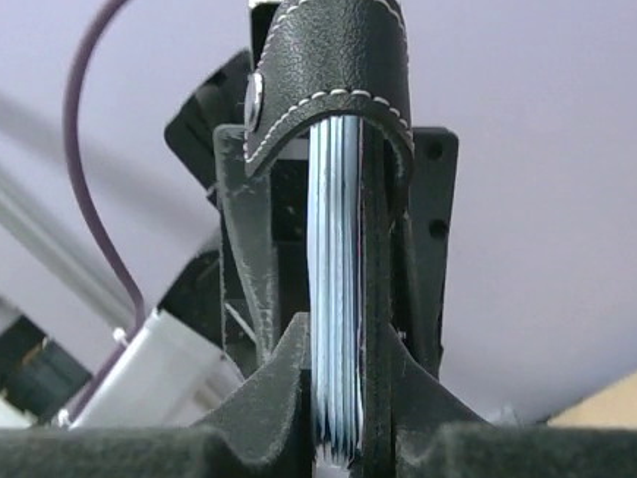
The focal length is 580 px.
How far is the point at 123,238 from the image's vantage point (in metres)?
0.73

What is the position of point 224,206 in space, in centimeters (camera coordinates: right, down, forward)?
(-3.6, -1.3, 22.8)

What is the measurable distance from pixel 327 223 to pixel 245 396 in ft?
0.12

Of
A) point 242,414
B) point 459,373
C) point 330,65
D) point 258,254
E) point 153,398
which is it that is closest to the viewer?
point 242,414

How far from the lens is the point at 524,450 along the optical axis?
0.03 meters

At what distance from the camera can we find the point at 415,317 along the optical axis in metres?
0.21

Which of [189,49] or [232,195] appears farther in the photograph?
[189,49]

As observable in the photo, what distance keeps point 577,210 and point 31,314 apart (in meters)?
0.93

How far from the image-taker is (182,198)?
0.69 m

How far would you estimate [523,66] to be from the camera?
0.57 meters

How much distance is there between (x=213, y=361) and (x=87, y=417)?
0.10 m

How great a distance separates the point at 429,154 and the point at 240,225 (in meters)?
0.08

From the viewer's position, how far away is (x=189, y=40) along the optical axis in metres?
0.61

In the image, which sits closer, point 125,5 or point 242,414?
point 242,414

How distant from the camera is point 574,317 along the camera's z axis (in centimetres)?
66.1

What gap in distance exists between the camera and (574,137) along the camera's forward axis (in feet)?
1.93

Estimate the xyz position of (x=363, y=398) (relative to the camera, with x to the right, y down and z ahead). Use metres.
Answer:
(0.008, 0.027, 0.095)

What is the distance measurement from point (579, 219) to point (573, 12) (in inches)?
8.34

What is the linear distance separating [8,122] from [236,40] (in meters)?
0.30

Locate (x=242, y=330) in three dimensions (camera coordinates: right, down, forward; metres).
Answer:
(-0.033, 0.040, 0.252)

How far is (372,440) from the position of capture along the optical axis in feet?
0.29

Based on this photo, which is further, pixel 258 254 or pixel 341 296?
pixel 258 254

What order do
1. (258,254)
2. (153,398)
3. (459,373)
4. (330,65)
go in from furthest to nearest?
(459,373) > (153,398) > (258,254) > (330,65)
